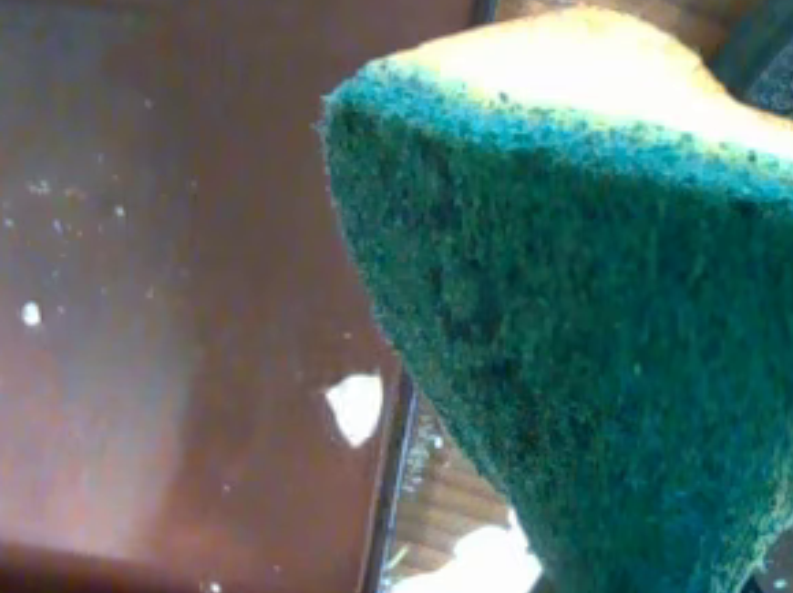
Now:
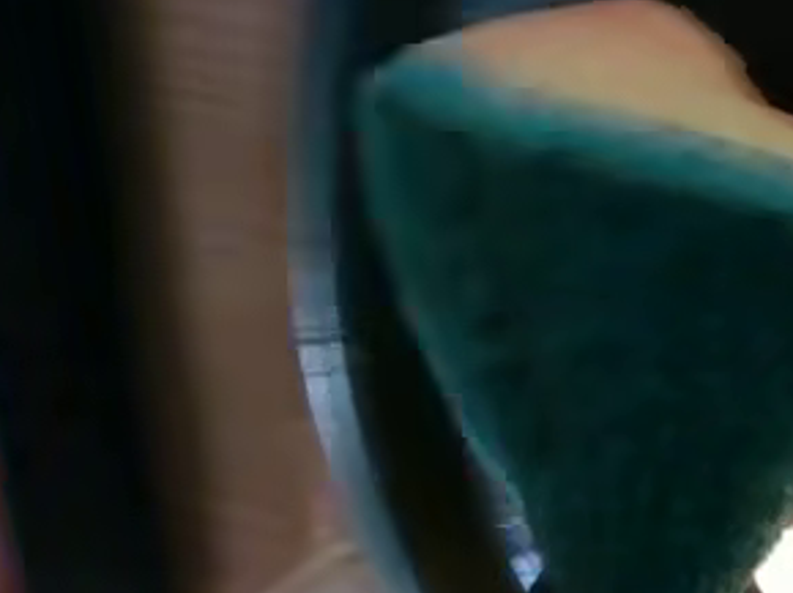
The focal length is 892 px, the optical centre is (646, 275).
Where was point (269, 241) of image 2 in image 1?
hidden
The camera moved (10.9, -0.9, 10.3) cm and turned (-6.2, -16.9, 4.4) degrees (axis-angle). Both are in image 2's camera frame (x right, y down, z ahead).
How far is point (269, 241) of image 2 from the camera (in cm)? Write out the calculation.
Same point in image 1: hidden, so can't triangulate
Depth ≈ 15.8 cm
